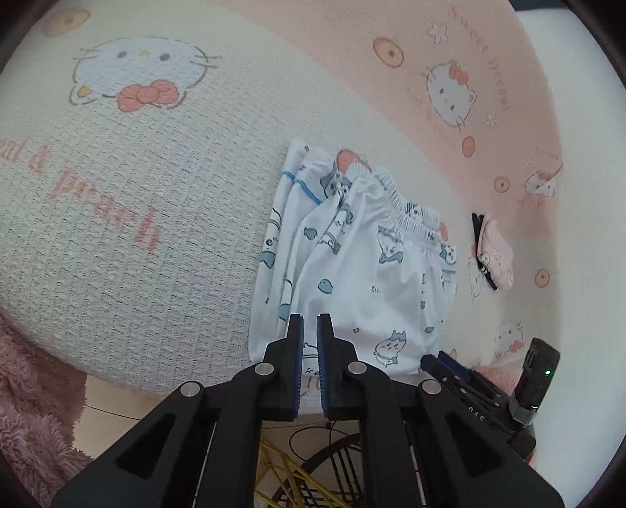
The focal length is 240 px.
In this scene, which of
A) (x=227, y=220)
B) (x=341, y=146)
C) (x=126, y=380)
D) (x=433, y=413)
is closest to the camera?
(x=433, y=413)

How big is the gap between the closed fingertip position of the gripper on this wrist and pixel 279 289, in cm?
4.0

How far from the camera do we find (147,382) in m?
0.111

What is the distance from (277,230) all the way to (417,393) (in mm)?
139

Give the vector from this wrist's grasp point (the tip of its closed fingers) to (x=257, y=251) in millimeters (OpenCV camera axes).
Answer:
(-37, -40, 39)

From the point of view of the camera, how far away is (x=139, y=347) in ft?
0.372

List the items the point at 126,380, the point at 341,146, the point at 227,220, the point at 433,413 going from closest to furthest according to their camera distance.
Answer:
1. the point at 433,413
2. the point at 126,380
3. the point at 227,220
4. the point at 341,146

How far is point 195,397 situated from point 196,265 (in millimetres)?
99

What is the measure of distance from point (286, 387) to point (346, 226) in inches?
5.70

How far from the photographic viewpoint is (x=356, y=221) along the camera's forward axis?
7.88 inches

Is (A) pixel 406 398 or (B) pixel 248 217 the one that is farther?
(B) pixel 248 217

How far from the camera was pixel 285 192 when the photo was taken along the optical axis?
181 mm

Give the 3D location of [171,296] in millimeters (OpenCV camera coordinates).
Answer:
(-86, 23, 131)

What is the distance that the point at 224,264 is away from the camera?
155 mm

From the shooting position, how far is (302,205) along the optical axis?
0.185 metres

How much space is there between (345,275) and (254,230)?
77 mm

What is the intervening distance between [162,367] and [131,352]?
22 millimetres

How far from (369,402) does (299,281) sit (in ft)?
0.362

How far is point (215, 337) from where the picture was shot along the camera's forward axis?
14.4 cm

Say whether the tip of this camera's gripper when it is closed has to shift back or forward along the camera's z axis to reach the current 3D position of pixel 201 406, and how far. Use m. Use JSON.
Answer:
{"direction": "back", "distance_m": 0.072}

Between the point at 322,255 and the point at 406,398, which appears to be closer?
the point at 406,398

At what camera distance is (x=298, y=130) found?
21.0 cm

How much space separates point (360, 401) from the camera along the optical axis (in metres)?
0.067

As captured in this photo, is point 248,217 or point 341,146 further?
point 341,146

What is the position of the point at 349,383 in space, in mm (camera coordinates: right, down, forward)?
(14, 43, 75)

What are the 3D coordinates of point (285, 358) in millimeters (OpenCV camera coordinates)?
(-10, 39, 88)

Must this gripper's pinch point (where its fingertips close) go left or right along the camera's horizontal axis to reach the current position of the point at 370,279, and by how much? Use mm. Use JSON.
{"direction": "right", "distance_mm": 51}
